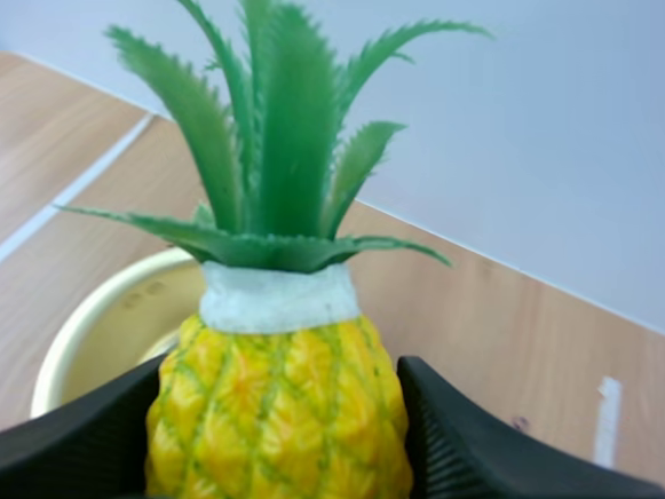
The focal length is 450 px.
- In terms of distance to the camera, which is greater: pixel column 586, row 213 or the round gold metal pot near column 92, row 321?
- Pixel column 586, row 213
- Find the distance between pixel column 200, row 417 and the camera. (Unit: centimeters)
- Approx. 8 cm
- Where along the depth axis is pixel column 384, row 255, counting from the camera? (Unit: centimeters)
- Approx. 37 cm
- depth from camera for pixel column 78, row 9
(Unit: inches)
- Approx. 16 in
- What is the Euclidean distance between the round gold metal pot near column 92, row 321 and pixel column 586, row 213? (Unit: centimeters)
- Approx. 31 cm
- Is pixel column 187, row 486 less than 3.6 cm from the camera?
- Nope
